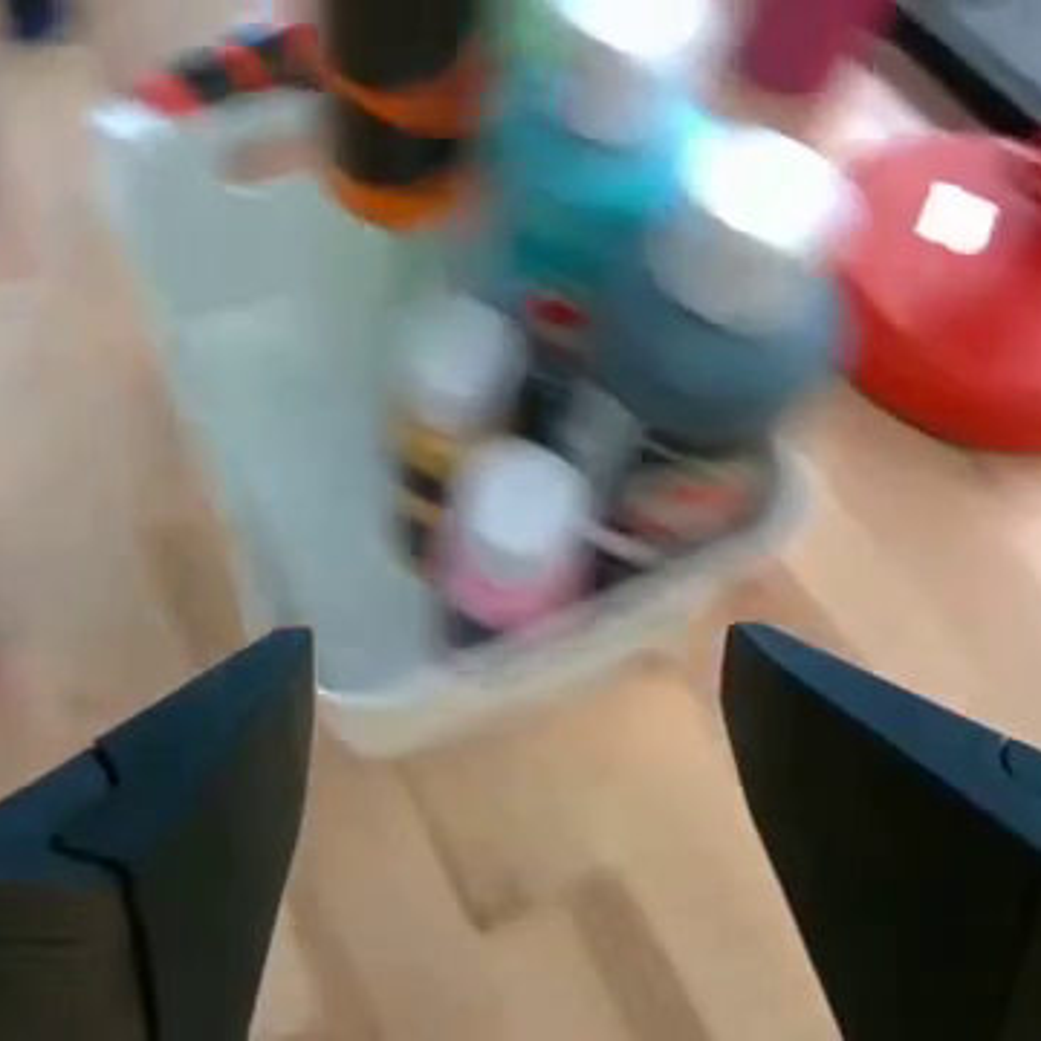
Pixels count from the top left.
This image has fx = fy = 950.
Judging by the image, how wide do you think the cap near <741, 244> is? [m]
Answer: It measures about 0.027 m.
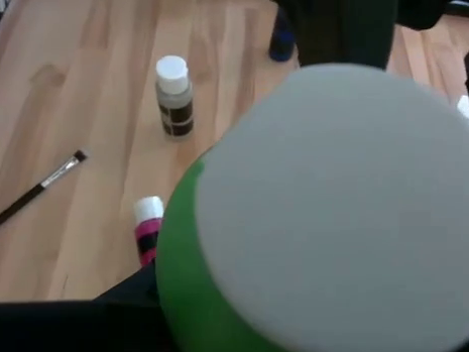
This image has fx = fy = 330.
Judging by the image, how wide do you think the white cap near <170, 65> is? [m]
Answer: It measures about 0.026 m.
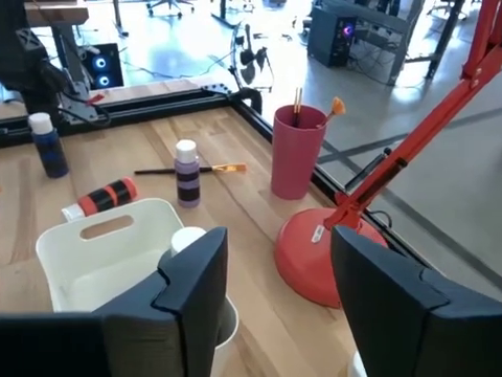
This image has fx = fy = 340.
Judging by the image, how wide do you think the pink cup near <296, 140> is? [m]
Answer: It measures about 0.064 m.
